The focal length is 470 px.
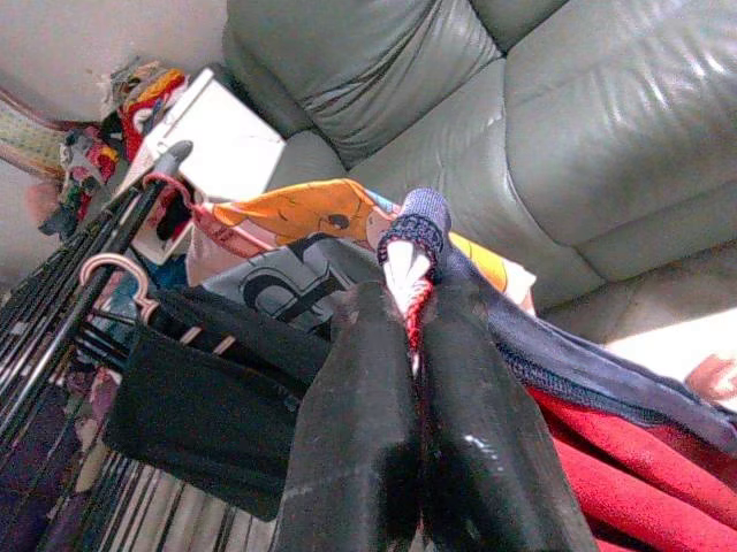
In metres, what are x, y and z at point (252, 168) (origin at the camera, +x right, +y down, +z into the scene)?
(-0.295, -0.270, 1.157)

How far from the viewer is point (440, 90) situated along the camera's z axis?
1036 millimetres

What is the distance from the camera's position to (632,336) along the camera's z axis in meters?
0.85

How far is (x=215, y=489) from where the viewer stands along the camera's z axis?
59.4 cm

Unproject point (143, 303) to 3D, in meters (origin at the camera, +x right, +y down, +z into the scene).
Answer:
(-0.247, 0.030, 0.500)

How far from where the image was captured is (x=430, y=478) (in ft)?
0.20

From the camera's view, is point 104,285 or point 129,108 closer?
point 104,285

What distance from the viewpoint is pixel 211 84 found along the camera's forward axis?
1191mm

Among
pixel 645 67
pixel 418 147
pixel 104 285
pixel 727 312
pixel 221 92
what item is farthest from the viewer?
pixel 221 92

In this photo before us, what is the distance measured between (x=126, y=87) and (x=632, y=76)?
1.46 metres

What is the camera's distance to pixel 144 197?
0.55 metres

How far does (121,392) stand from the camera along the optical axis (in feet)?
1.74

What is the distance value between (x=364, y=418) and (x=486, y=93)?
96.3cm

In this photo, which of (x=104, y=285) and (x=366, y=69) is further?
(x=366, y=69)

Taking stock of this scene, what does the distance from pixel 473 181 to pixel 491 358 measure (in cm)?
72.2

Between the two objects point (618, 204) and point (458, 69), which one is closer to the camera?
point (618, 204)

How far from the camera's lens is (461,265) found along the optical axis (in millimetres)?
100

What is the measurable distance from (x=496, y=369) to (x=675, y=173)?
686mm

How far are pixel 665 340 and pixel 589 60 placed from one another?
49.4 cm

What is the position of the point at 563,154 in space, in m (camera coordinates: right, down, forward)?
(0.274, -0.172, 0.651)

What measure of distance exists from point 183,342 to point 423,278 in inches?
19.66

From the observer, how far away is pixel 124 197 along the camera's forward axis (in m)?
0.65

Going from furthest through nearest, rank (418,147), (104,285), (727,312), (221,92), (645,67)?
1. (221,92)
2. (418,147)
3. (727,312)
4. (645,67)
5. (104,285)
